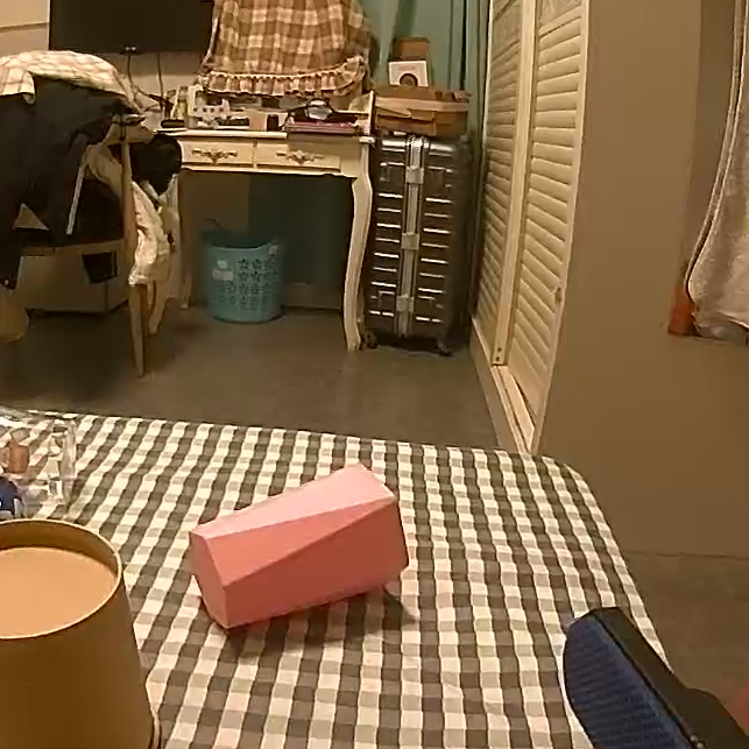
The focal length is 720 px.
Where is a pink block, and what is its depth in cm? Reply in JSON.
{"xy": [324, 539], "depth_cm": 33.6}
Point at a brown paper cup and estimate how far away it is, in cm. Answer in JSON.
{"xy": [51, 723], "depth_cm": 21.9}
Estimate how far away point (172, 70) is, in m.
2.554
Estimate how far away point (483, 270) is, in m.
2.357
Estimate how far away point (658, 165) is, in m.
1.017
